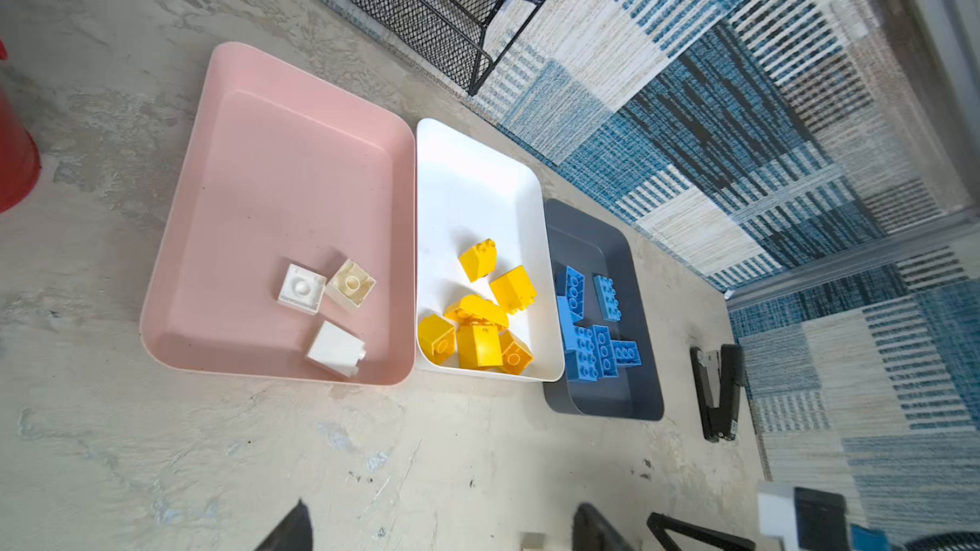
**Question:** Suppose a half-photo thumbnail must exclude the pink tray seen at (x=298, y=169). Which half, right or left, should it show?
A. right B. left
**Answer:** A.

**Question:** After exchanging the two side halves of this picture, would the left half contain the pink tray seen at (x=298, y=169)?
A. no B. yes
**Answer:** A.

